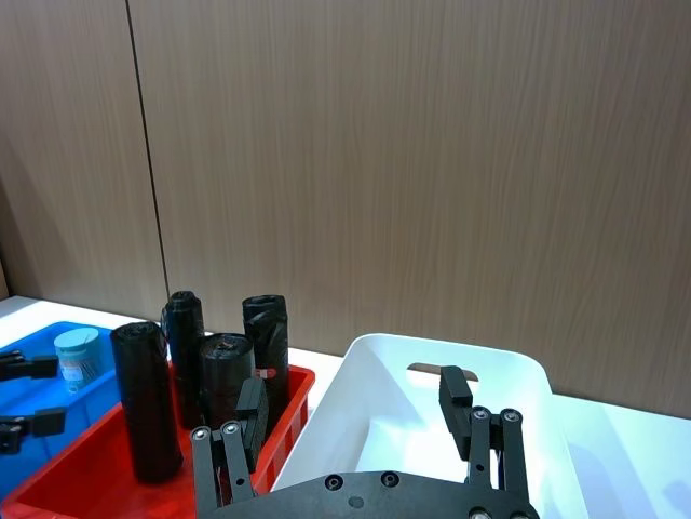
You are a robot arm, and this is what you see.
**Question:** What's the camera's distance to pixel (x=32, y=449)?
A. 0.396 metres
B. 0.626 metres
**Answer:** A.

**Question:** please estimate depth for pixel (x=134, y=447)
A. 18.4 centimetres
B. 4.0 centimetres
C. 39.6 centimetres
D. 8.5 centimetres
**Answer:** C.

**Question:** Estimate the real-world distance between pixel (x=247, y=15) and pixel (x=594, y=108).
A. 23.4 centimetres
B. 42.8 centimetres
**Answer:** B.

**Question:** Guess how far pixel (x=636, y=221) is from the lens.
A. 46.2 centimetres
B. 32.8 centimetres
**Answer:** A.

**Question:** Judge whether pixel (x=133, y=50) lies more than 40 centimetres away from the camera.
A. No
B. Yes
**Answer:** B.

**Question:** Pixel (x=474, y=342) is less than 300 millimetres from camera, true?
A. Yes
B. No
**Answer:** B.

